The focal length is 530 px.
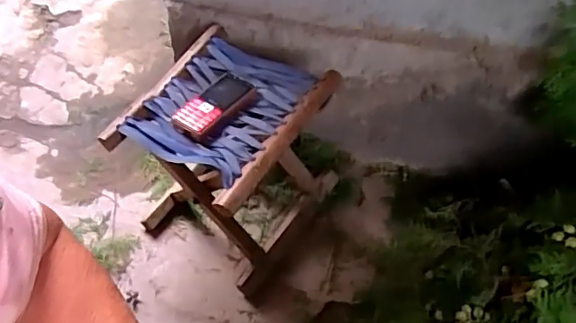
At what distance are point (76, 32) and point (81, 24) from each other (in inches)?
1.31

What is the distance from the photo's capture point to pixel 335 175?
36.32 inches

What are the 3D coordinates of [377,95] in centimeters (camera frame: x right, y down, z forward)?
(13.8, -10.4, 85.0)

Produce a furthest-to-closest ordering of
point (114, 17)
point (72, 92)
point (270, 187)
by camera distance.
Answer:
point (114, 17)
point (72, 92)
point (270, 187)

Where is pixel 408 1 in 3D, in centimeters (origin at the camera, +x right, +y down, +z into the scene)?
(16.1, -21.9, 74.2)

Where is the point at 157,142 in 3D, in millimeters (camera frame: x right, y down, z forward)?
(-172, -25, 677)

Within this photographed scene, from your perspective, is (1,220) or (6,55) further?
(6,55)

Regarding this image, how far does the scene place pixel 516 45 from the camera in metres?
0.750

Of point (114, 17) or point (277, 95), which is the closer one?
point (277, 95)

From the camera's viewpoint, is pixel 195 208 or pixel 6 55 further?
pixel 6 55

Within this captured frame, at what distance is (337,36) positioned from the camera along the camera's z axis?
803 mm

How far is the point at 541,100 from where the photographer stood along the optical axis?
756 millimetres

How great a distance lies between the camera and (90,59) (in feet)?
3.639

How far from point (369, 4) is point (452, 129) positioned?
0.251 metres

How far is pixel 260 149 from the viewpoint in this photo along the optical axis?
655mm

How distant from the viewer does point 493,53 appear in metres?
0.759

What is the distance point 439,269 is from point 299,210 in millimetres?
228

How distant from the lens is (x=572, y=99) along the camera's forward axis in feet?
2.363

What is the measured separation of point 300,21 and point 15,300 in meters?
0.649

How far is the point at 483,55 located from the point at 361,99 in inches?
7.54

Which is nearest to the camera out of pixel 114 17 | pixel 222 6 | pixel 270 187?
pixel 222 6

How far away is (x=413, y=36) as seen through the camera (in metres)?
0.779

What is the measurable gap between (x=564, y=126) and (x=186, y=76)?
19.88 inches
